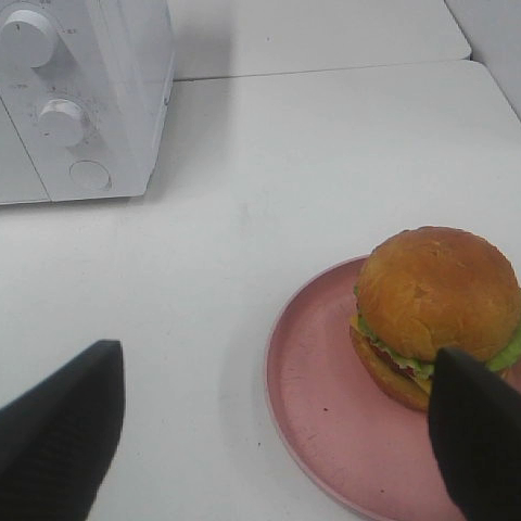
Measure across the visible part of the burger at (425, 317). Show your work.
Real size: about 11.7 cm
Edge pixels: (356, 352), (514, 273)
Apparent size = sqrt((514 - 356)^2 + (352 - 273)^2) = 177 px
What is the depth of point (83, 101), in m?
0.446
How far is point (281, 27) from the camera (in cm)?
74.3
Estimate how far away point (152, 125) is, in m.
0.540
